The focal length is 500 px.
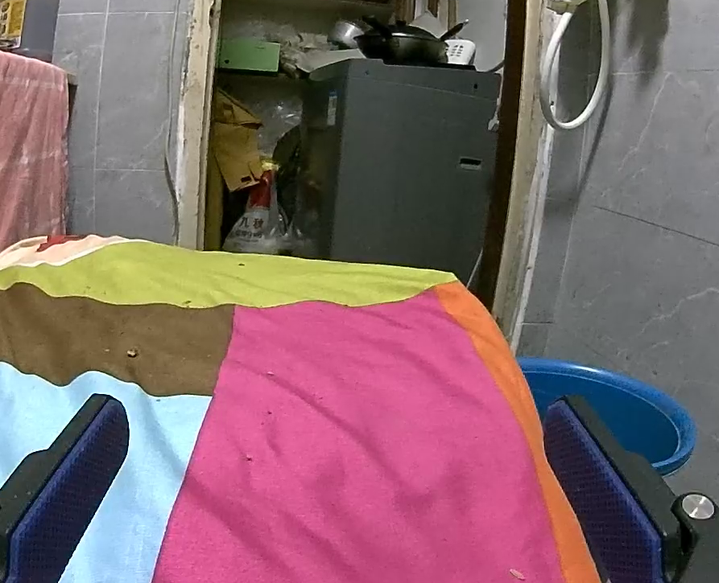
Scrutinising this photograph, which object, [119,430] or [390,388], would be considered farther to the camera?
[390,388]

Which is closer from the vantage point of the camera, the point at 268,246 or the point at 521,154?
the point at 521,154

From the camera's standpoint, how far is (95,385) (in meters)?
0.235

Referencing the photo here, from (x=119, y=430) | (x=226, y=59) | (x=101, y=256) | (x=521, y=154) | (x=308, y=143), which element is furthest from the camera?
(x=226, y=59)

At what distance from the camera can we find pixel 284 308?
387 mm

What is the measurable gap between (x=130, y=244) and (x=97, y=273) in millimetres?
85

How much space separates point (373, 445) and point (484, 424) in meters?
0.069

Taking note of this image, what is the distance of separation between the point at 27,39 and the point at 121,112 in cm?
23.9

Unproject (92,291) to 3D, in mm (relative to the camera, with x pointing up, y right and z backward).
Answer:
(-3, -230, -382)

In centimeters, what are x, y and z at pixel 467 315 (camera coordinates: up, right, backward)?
(-1.9, 8.4, -37.8)

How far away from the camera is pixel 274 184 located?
1.843 meters

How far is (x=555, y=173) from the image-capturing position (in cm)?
101.7

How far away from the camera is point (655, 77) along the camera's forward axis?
0.762 meters

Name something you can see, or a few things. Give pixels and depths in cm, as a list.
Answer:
- colourful patchwork cloth (353, 465): 22.5 cm
- brownish crumb (132, 354): 28.2 cm

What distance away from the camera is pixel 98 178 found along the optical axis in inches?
31.33

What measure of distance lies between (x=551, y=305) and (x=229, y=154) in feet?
4.083

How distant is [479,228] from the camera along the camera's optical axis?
4.720 ft

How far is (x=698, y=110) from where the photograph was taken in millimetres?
672
